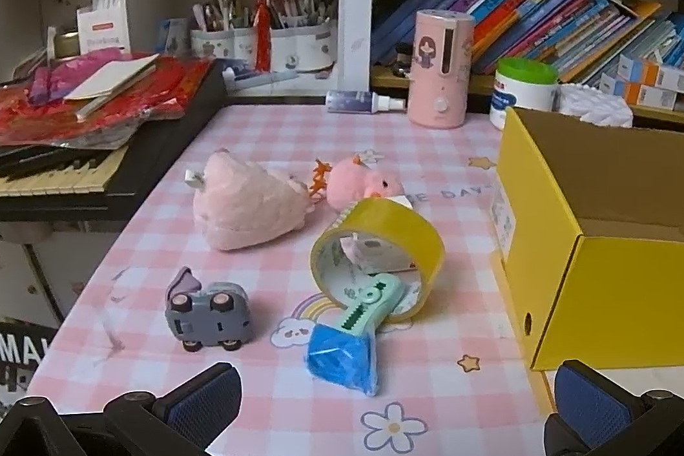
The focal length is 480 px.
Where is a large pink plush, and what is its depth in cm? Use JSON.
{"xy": [243, 205], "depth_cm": 37.9}
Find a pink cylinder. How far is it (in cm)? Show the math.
Pixel: (440, 69)
Edge pixels: (411, 67), (470, 73)
Size in pixels = √((470 − 411)² + (73 − 67)²) = 59 px
Physical size ≈ 8.1 cm
Depth = focal length × physical size ÷ size in pixels = 480 × 8.1 ÷ 59 = 65.9 cm
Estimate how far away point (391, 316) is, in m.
0.351
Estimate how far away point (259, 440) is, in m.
0.266
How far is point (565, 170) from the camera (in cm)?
46.0
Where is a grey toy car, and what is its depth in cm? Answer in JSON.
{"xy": [208, 318], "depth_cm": 30.6}
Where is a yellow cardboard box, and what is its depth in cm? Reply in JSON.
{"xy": [644, 282], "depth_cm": 27.7}
